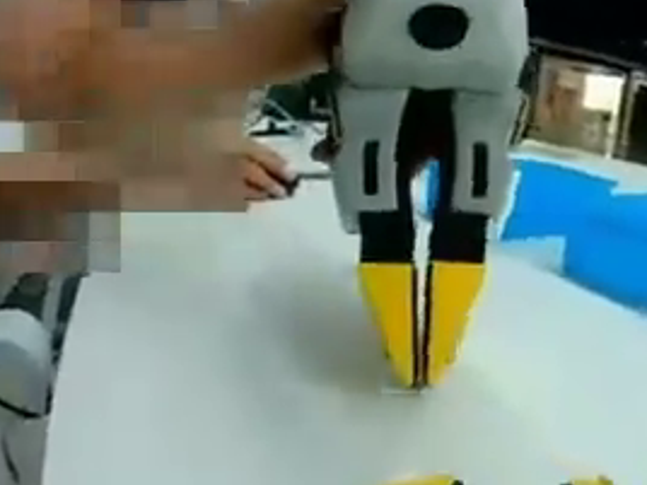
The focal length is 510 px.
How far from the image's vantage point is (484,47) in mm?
178

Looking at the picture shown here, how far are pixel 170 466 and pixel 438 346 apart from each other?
0.11 metres

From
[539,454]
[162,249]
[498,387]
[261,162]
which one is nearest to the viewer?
[539,454]

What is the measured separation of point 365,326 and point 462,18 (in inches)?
6.35

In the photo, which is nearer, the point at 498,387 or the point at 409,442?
the point at 409,442

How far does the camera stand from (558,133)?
422.8 centimetres

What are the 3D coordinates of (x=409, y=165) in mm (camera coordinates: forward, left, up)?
(220, -37, 34)

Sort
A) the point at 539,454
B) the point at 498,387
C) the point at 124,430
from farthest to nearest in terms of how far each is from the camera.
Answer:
the point at 498,387 → the point at 124,430 → the point at 539,454

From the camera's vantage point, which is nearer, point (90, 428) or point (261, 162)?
point (90, 428)

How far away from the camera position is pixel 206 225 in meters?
0.44

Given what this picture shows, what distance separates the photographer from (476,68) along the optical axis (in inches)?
7.43

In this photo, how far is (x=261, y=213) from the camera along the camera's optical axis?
0.49 meters

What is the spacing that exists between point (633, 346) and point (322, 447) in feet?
0.58

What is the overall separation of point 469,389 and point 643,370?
92mm

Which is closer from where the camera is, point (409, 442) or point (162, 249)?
point (409, 442)

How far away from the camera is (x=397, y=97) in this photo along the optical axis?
209 millimetres

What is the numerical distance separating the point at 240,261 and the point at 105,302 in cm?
10.7

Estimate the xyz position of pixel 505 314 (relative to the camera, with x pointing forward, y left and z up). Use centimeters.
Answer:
(27.7, -10.3, -4.2)

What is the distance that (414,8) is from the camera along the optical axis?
6.73 inches

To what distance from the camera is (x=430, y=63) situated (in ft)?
0.63

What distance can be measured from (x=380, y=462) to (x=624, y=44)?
479.7 cm

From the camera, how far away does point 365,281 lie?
0.644 ft

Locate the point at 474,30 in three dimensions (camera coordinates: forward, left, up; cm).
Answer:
(17.3, -5.2, 8.0)
